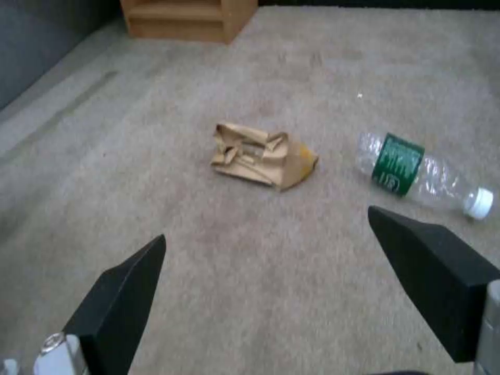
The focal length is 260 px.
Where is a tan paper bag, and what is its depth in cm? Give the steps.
Location: (260, 154)
Edges: (215, 141), (312, 170)
Apparent size = √((312 - 215)² + (170 - 141)²) = 101 px
Physical size ≈ 16.5 cm
Distance from the camera = focal length · physical size / apparent size = 260 · 16.5 / 101 = 42.5 cm
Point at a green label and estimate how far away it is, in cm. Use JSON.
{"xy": [412, 167], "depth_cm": 34.9}
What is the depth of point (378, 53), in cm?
67.6
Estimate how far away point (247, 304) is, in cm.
30.7
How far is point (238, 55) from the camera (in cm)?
74.1
